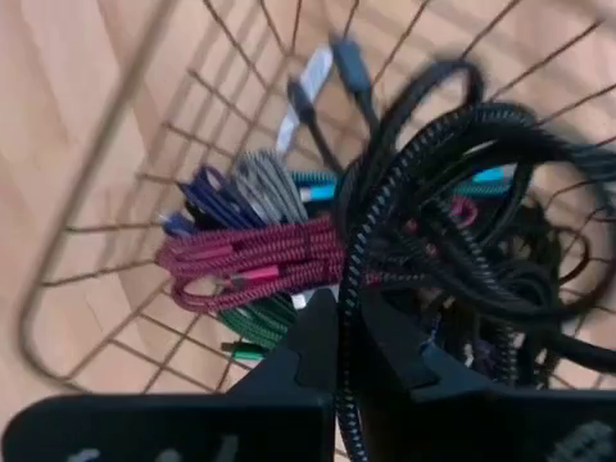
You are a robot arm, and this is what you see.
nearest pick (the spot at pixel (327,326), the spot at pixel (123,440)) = the spot at pixel (123,440)
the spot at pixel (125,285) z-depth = 28.2cm
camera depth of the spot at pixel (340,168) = 27.2cm
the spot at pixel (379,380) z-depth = 7.6cm
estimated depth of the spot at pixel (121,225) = 27.8cm
